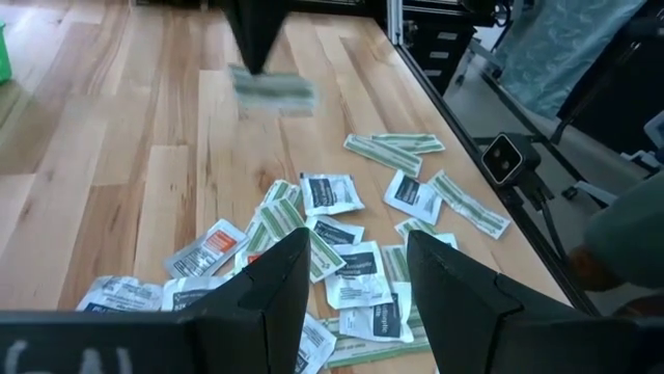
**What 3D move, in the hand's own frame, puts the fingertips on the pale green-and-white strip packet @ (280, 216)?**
2.3 in left / 2.7 in down / 7.0 in forward

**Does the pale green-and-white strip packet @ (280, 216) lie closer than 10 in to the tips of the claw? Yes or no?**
yes

